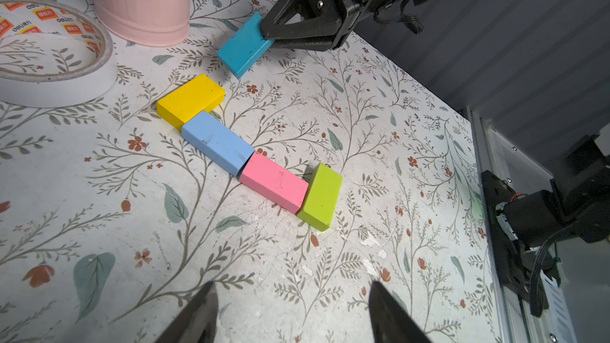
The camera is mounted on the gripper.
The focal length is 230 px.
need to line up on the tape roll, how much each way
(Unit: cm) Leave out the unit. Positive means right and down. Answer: (-21.5, -7.8)
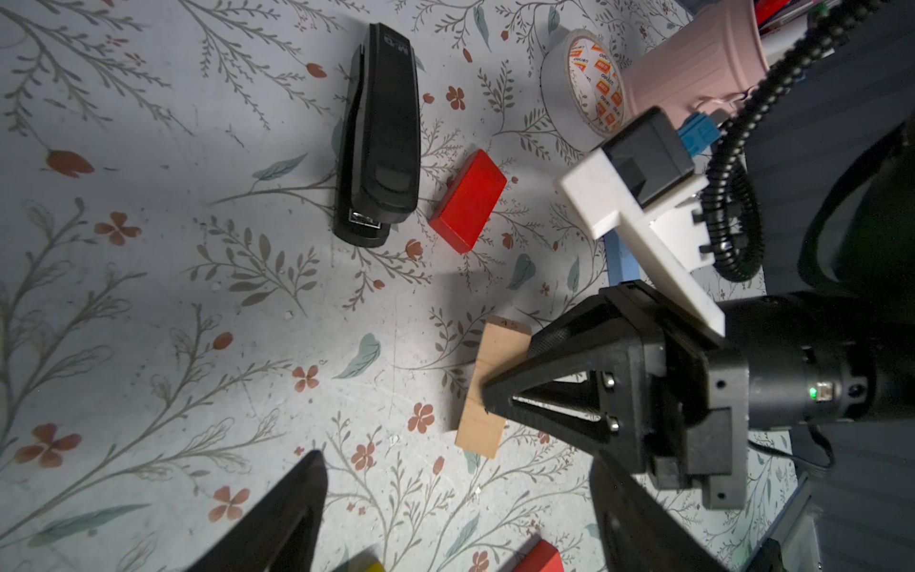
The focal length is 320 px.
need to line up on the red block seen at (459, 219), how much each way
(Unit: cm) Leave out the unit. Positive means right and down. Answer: (0.2, -3.3)
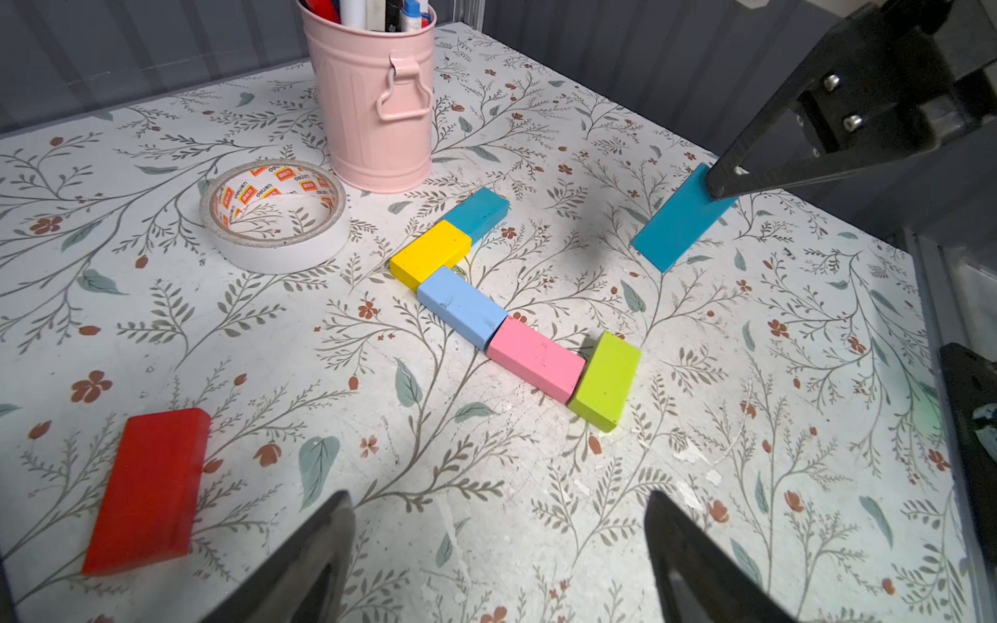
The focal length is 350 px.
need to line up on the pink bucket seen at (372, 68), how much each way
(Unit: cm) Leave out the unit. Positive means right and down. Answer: (-8.5, -11.9)
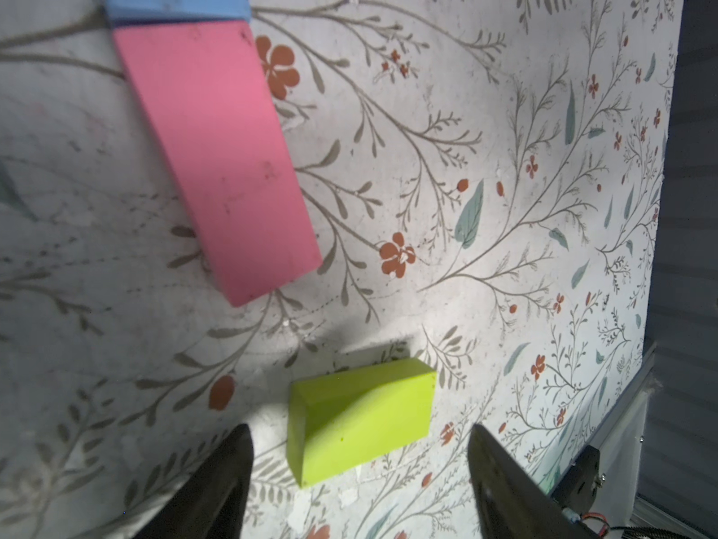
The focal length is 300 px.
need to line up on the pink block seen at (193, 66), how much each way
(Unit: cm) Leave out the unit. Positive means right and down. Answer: (-3.7, -9.5)
